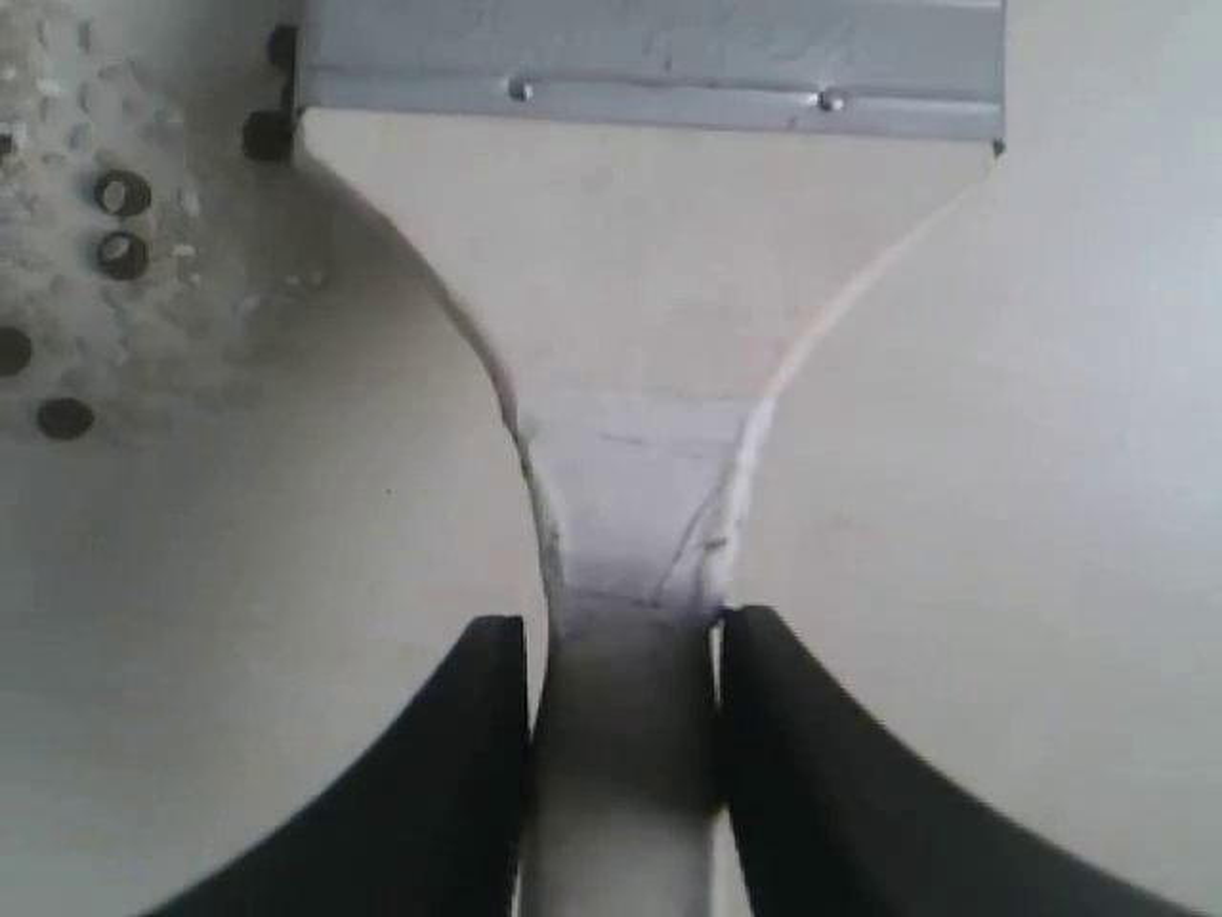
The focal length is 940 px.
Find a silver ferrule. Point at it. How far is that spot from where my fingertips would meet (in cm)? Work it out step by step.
Where the fingertips would meet: at (619, 687), depth ≈ 12.0 cm
Silver ferrule: at (650, 67), depth ≈ 10.7 cm
Forward = object depth - fingertip depth = 10.7 - 12.0 = -1.3 cm
Right of the fingertips ≈ 0.3 cm
Down from the fingertips ≈ -7.4 cm
Distance = √(forward² + right² + down²) = √((-1.3)² + 0.3² + (-7.4)²) = 7.5 cm
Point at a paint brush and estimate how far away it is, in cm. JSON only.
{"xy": [640, 323], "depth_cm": 10.8}
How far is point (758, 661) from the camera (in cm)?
10.0
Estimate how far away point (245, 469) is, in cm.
16.6
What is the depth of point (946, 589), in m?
0.193
